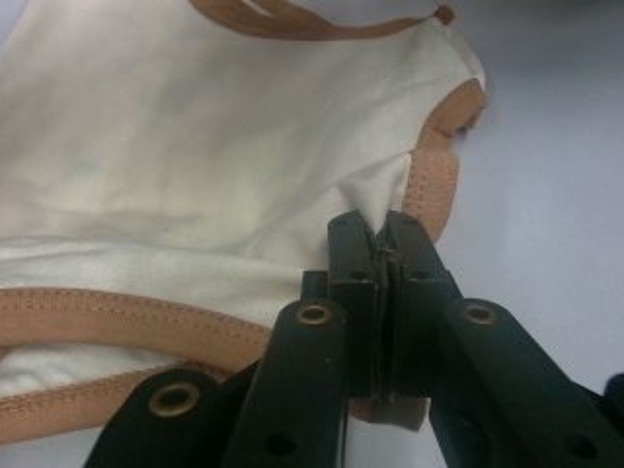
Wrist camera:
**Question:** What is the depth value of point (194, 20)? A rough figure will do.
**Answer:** Along the camera's viewing axis, point (194, 20) is 0.22 m out.

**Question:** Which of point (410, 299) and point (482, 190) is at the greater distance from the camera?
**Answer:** Ranking point (410, 299) and point (482, 190) by depth, the farther comes out as point (482, 190).

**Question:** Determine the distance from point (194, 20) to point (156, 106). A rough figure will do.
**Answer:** The Euclidean distance from point (194, 20) to point (156, 106) measures 0.06 m.

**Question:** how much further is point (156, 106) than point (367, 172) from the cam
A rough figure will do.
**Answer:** Seen from the camera, point (156, 106) lies further off than point (367, 172) by about 0.07 m.

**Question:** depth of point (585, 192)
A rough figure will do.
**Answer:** From the viewpoint of this photo, point (585, 192) is 0.15 m away.

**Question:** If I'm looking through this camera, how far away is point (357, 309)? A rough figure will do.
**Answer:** Measured from the camera, point (357, 309) is 0.08 m away.

